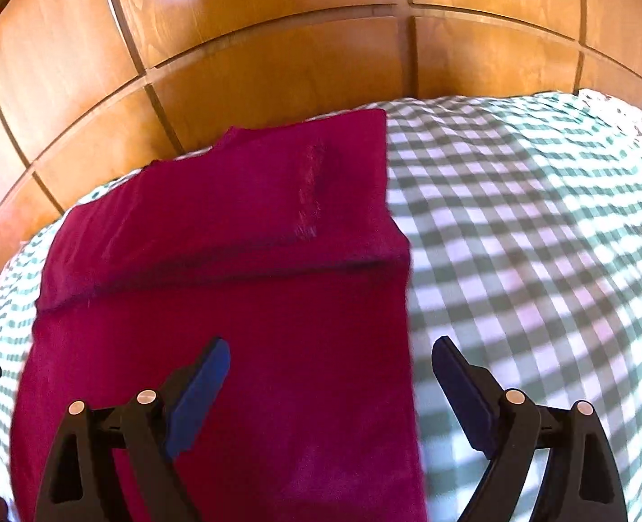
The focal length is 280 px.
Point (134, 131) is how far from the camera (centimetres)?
about 36.1cm
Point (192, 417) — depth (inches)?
about 2.9in
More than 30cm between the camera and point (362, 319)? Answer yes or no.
no
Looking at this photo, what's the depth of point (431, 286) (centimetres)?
about 15.5cm
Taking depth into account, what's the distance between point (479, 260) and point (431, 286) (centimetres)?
about 4.0cm
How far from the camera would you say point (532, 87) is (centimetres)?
about 32.3cm
